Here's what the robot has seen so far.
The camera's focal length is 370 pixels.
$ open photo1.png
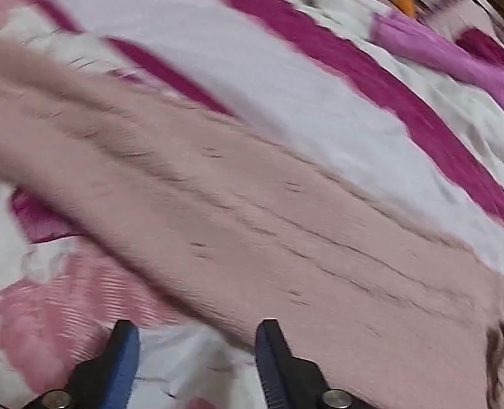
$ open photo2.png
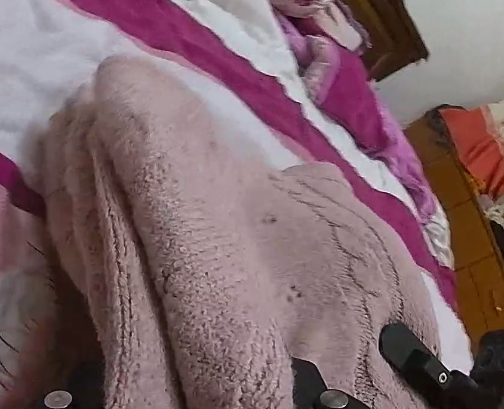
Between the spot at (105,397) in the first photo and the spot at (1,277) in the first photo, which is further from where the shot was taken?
The spot at (1,277) in the first photo is more distant.
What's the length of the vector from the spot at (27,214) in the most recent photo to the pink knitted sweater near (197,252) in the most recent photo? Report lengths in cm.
It comes to 9.3cm.
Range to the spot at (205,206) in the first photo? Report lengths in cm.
Close to 17.5cm.
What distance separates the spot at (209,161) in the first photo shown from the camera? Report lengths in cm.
Depth: 19.3cm.
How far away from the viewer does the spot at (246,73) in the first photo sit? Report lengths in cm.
Roughly 26.7cm.
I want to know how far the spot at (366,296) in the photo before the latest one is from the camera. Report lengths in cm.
Approximately 19.4cm.
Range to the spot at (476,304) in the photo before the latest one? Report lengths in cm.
Estimated at 23.2cm.
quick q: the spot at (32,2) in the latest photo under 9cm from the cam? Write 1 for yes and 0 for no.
0
